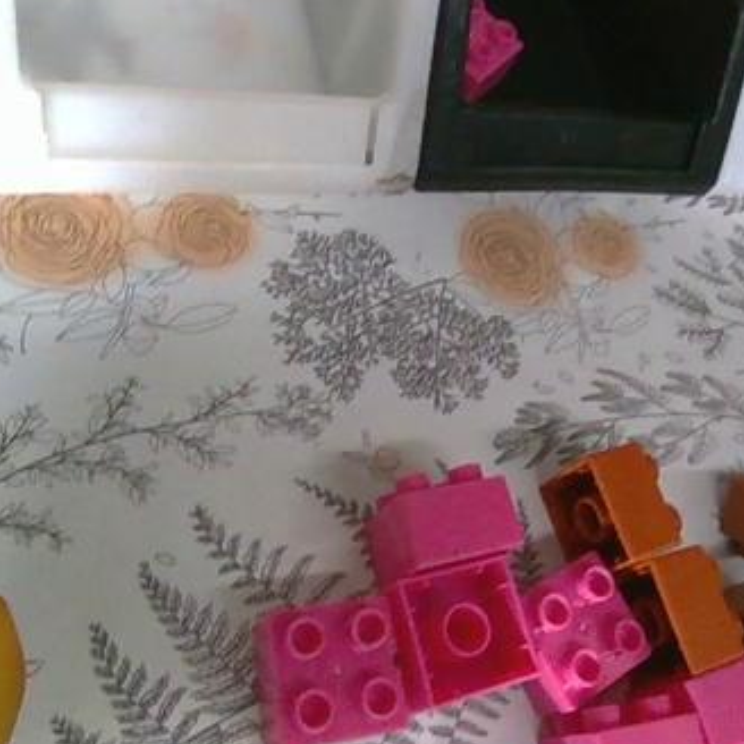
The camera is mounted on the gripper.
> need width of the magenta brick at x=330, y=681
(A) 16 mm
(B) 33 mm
B
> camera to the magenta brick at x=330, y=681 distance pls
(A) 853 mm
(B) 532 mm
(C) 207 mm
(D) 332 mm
C
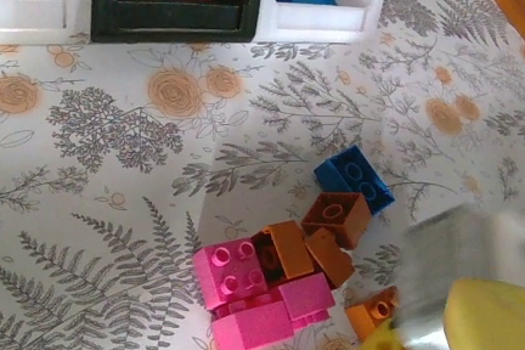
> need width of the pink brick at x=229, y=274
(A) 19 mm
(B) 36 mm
B
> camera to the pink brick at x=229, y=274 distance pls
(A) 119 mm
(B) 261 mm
B
